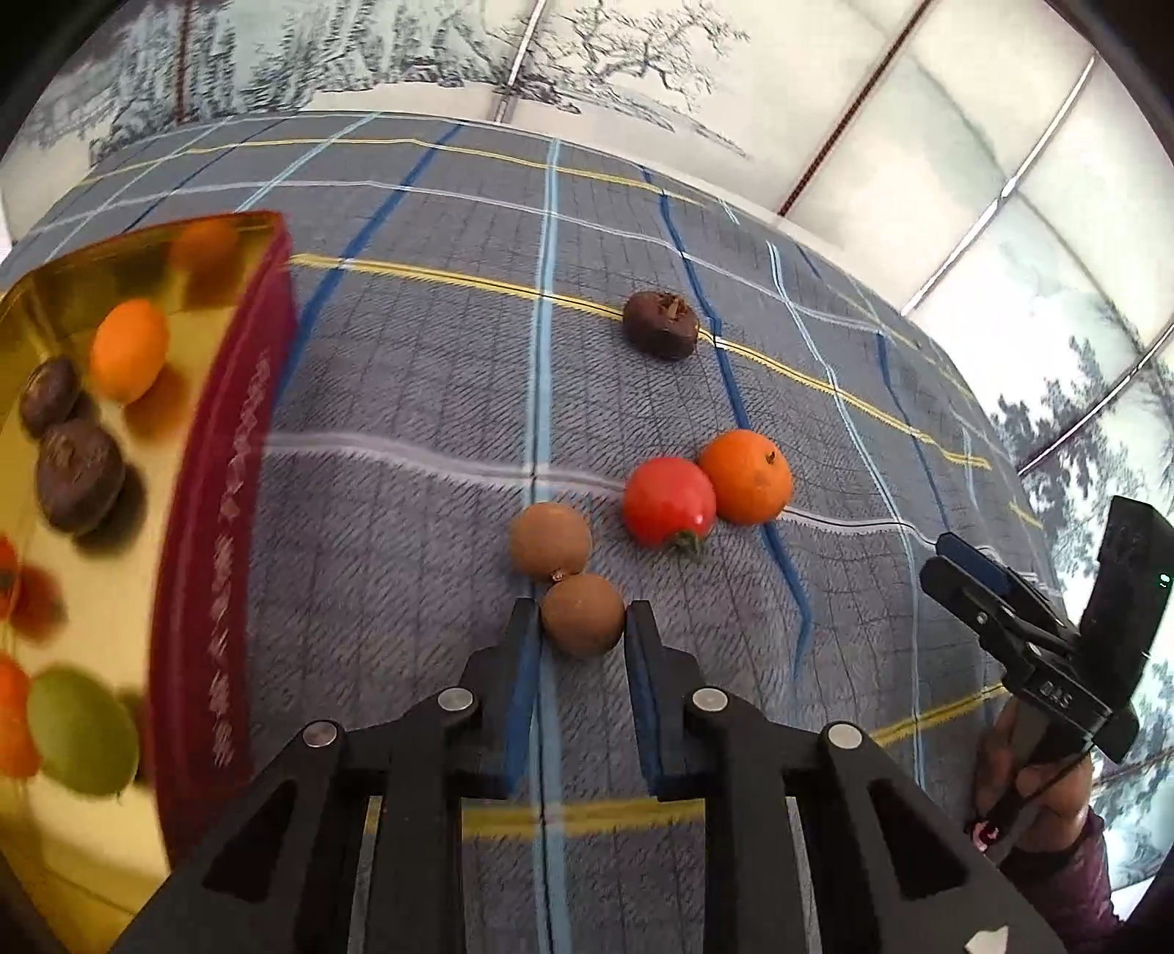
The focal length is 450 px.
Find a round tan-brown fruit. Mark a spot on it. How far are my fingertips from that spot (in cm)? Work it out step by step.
Where the fingertips would meet: pixel (583, 616), depth ≈ 13.1 cm
Round tan-brown fruit: pixel (582, 615), depth ≈ 10.8 cm
Forward = object depth - fingertip depth = 10.8 - 13.1 = -2.3 cm
Right of the fingertips ≈ 0.0 cm
Down from the fingertips ≈ -0.6 cm
Straight-line distance = √(forward² + right² + down²) = √((-2.3)² + 0.0² + (-0.6)²) = 2.4 cm
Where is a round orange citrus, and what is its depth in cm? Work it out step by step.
Location: (748, 478)
Opposite edges: (728, 431), (767, 523)
Size in the image = √((767 - 728)² + (523 - 431)²) = 100 px
Actual size ≈ 3.8 cm
Distance from the camera = focal length × actual size / size in the image = 450 × 3.8 / 100 = 17.1 cm
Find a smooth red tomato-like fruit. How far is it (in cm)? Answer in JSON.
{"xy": [668, 501], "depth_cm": 14.0}
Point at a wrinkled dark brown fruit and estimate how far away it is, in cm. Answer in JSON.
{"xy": [660, 324], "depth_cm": 19.8}
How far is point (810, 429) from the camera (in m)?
0.234
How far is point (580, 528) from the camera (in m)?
0.124
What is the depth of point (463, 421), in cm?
15.7
